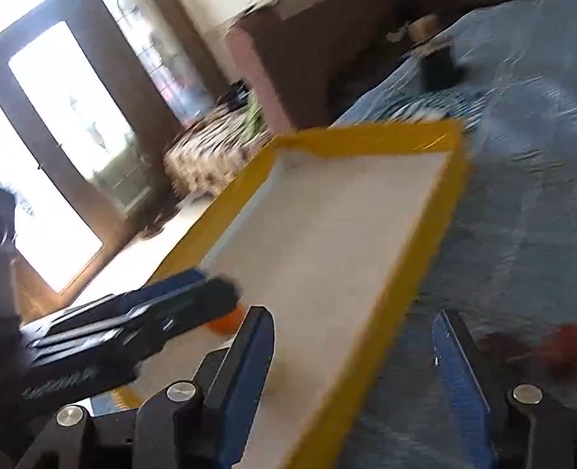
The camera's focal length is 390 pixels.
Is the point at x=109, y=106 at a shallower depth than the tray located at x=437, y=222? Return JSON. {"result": false}
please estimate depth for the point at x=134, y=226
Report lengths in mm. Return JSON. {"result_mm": 3073}
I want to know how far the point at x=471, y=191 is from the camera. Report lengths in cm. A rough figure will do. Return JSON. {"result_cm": 30}
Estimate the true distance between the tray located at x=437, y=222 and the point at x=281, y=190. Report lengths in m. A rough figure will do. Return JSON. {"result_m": 0.21}
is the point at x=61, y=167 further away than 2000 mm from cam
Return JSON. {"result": true}
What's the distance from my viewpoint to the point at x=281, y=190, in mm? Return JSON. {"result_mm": 440}
